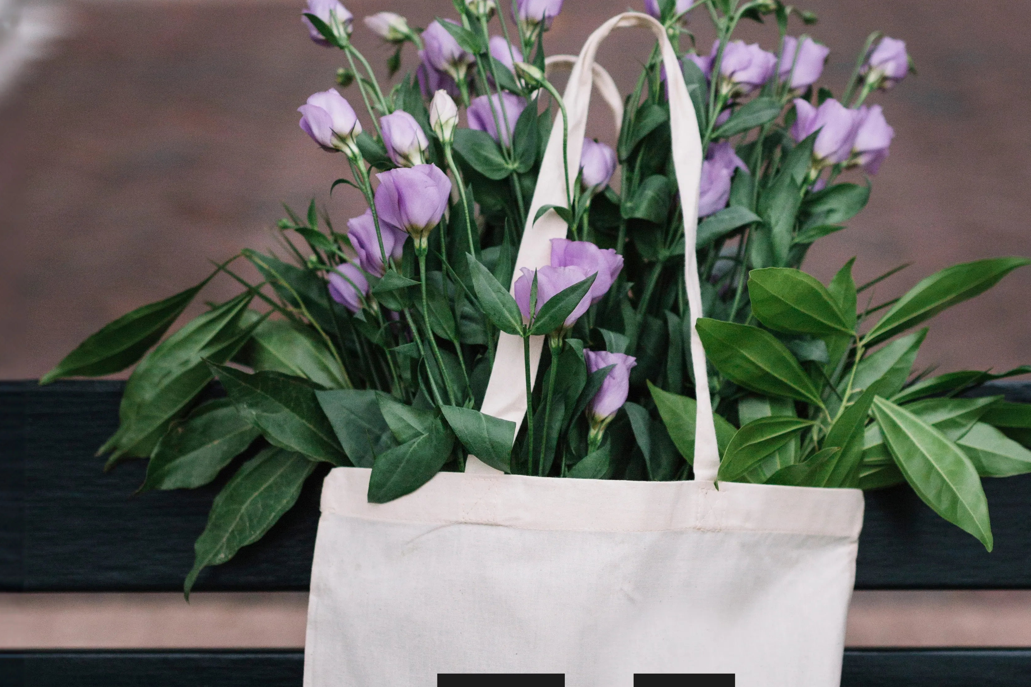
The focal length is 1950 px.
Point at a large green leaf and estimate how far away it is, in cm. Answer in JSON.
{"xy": [124, 338], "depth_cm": 126.1}
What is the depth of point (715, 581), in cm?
115.0
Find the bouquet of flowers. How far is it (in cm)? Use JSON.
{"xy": [599, 291], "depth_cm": 113.6}
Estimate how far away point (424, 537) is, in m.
1.151
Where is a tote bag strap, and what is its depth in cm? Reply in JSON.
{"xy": [552, 229], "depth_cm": 116.9}
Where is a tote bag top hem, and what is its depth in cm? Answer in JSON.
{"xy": [604, 503], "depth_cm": 114.0}
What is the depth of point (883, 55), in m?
1.262
